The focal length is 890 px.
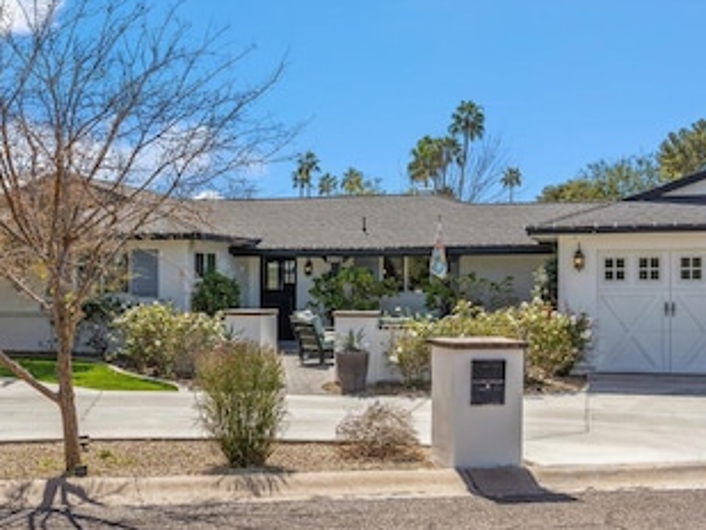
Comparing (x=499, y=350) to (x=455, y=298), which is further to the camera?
(x=455, y=298)

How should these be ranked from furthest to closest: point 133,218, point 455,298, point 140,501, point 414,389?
1. point 455,298
2. point 414,389
3. point 133,218
4. point 140,501

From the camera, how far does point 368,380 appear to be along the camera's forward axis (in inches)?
583

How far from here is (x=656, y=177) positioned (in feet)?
175

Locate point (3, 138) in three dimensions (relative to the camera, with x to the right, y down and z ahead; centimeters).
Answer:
(-313, -113, 779)

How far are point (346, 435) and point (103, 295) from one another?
10937 mm

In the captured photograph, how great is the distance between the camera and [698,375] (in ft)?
53.7

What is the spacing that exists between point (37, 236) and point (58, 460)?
225 cm

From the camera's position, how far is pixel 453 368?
8385 mm

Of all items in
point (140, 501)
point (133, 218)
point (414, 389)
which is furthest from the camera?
point (414, 389)

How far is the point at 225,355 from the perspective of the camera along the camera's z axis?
9.13 m

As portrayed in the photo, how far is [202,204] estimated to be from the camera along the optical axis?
10518mm

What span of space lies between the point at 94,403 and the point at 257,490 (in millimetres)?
5549

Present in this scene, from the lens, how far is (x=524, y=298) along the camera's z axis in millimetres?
23453

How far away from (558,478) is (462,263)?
16.0 m

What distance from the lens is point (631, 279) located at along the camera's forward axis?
55.8 feet

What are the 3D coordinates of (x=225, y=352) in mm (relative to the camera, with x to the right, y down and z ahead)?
(-1390, 953, 9514)

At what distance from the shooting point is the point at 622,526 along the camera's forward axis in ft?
21.6

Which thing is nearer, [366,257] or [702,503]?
[702,503]

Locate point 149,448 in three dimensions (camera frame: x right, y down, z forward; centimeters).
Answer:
(-212, 191, 906)

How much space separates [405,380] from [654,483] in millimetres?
6838

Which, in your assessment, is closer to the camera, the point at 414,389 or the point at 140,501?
the point at 140,501

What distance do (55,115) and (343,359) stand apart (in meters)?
7.27
